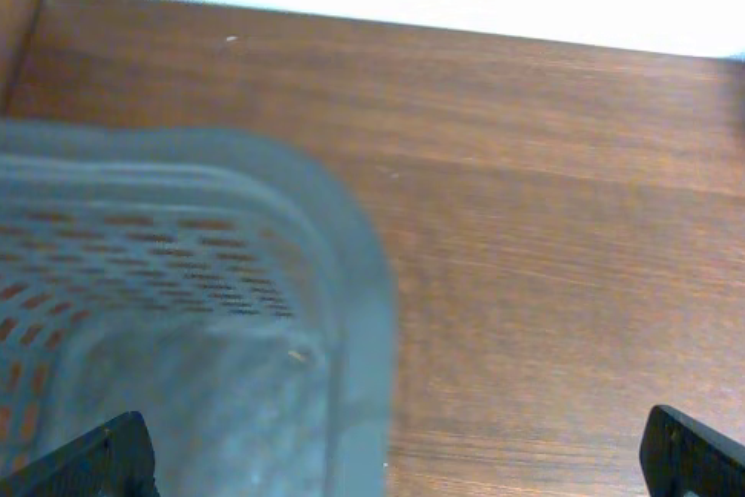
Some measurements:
How much do the fingers need to go left or right to get in line with the grey basket at 147,269? Measure in inches. Don't use digits.
Answer:
Left: six inches.
Going 3 inches along the direction the fingers point: short of the grey basket at 147,269 still? (yes/no)
Answer:
Yes.
